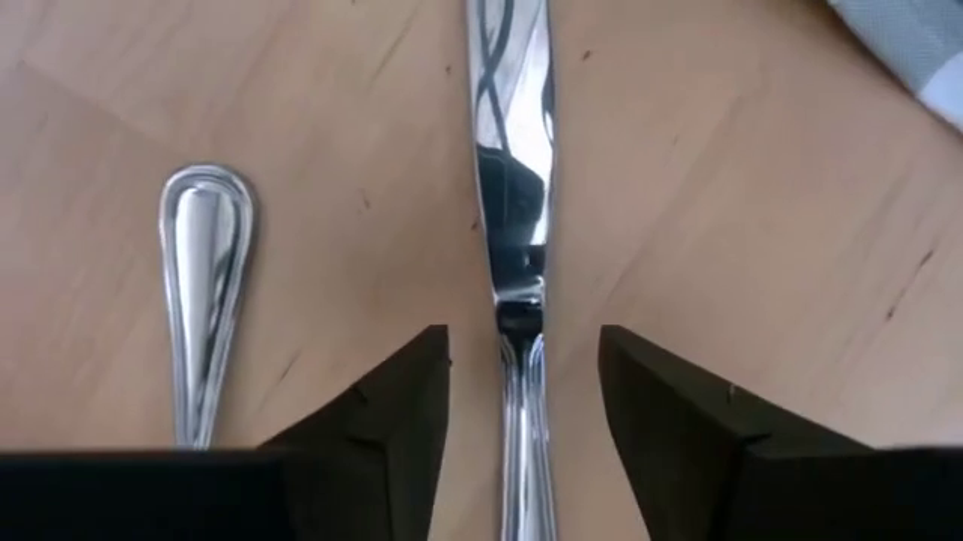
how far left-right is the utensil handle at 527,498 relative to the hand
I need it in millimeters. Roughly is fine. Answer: Right 2 mm
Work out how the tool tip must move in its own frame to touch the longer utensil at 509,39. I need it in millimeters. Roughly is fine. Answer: Left 4 mm, up 66 mm, forward 28 mm
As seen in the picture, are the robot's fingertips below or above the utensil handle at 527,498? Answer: Above
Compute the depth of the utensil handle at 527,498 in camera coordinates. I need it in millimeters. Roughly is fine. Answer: Approx. 129 mm
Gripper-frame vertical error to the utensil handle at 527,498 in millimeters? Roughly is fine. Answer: Down 45 mm
